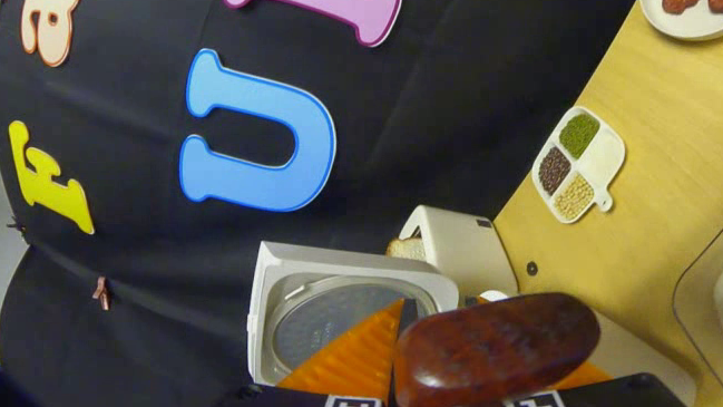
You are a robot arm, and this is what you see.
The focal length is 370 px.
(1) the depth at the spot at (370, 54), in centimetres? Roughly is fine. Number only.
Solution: 52
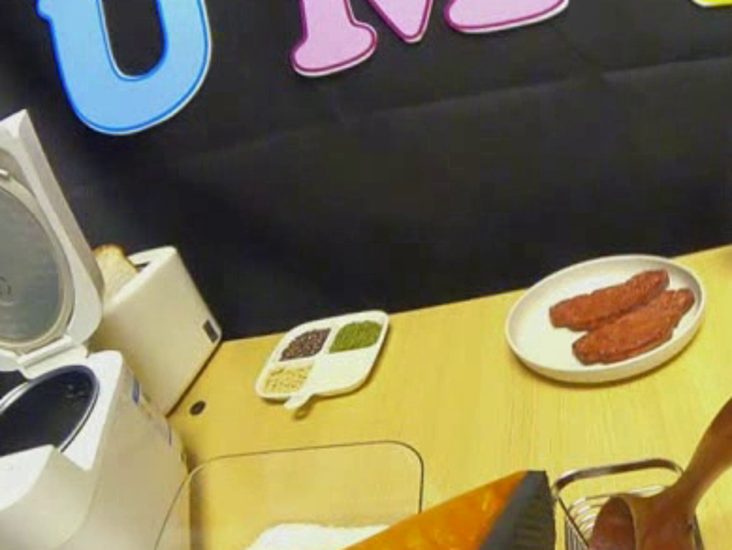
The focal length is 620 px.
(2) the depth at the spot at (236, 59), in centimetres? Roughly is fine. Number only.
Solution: 76
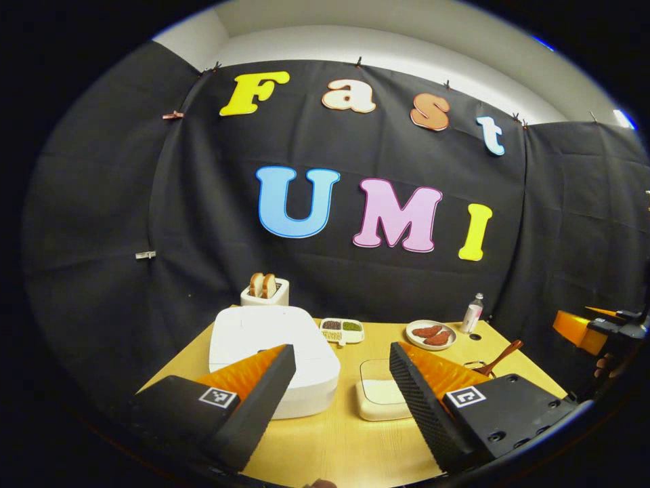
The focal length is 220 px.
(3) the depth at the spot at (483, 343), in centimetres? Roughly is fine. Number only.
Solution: 59
